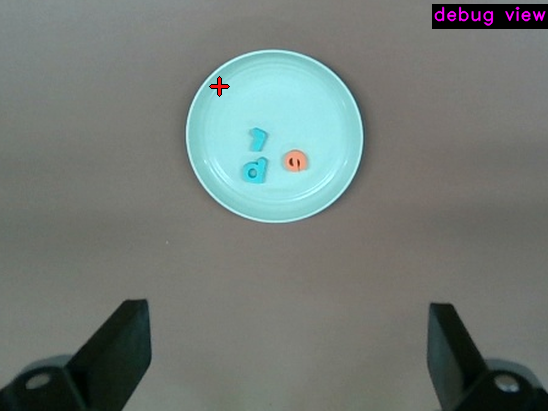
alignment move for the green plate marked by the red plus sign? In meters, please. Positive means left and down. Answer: (0.104, -0.078)
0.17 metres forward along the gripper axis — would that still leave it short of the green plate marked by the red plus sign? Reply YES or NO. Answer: YES
